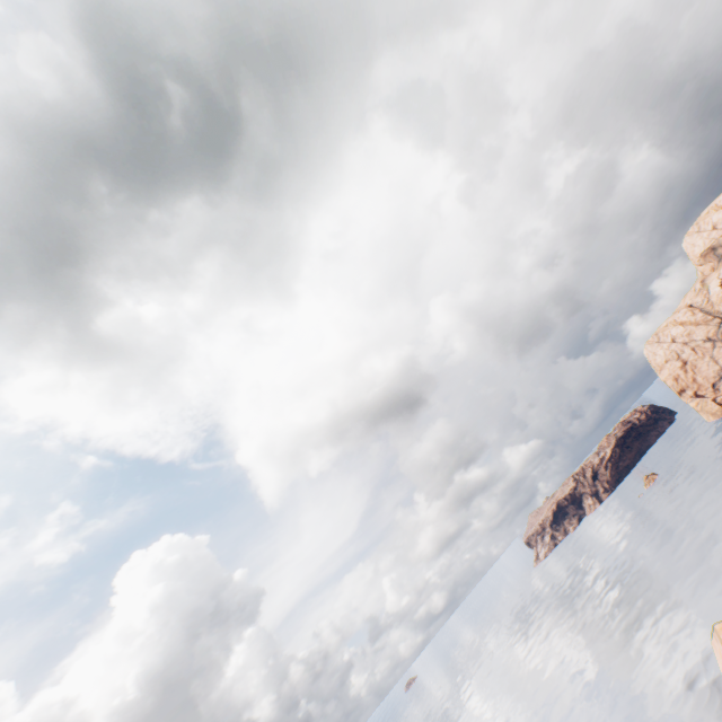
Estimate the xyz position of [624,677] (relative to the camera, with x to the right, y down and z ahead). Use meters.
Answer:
(41.61, 49.99, 57.03)

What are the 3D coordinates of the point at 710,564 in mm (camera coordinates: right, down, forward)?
(57336, 33438, 59281)

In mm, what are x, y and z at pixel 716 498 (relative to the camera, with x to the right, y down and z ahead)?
(72775, 28026, 73812)

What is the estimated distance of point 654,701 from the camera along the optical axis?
4788cm

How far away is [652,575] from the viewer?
73.2m

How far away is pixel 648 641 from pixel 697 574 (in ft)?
45.4

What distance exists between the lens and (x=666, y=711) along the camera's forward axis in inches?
1769

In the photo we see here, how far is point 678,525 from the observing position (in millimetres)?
79750

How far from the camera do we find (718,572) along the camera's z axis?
56031mm

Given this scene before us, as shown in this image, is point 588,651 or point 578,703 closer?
point 578,703

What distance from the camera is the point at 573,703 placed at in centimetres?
6400

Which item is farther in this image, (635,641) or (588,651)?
(588,651)

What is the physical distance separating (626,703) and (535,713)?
3064 centimetres

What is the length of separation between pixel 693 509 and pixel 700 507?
235 centimetres

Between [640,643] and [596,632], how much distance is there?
64.8 feet

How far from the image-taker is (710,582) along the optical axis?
2201 inches

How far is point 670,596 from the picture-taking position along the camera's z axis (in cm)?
6244

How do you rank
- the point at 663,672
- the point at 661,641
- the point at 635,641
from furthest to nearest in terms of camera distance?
the point at 635,641
the point at 661,641
the point at 663,672

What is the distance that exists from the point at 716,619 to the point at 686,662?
713 centimetres

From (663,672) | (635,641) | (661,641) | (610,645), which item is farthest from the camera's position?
(610,645)

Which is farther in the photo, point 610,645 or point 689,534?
point 689,534

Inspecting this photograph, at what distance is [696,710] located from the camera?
41.3 meters

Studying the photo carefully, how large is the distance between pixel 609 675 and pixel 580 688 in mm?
8350
